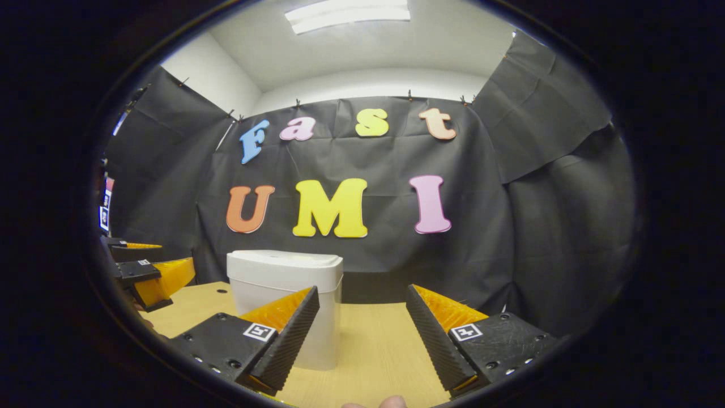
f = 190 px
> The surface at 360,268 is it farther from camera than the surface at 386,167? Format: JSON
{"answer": false}
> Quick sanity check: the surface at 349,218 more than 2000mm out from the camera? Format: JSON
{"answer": false}
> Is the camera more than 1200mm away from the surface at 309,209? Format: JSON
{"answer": false}
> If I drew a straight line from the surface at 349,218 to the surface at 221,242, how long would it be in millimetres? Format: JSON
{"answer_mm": 774}
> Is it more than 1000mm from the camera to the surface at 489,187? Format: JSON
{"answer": false}
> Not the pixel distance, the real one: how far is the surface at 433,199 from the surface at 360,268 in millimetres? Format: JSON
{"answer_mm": 463}
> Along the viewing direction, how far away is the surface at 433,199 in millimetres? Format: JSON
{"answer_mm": 753}
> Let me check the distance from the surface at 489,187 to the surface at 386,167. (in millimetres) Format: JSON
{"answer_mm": 522}
